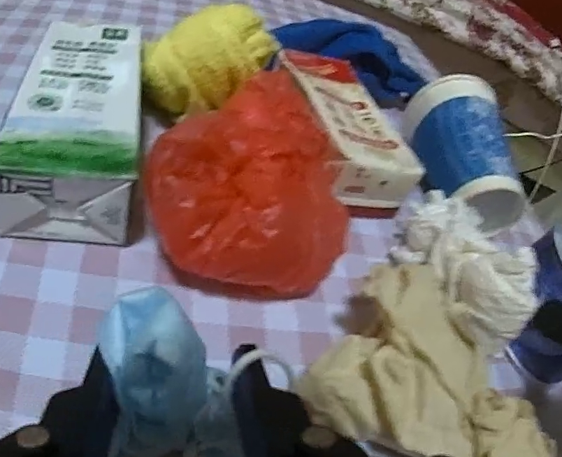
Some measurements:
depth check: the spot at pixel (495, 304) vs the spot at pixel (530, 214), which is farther The spot at pixel (530, 214)
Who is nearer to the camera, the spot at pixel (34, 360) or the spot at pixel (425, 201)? The spot at pixel (34, 360)
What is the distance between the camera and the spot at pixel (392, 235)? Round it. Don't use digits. Twenty-three centimetres
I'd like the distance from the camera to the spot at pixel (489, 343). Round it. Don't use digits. Nineteen centimetres
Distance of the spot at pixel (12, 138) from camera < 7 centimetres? No
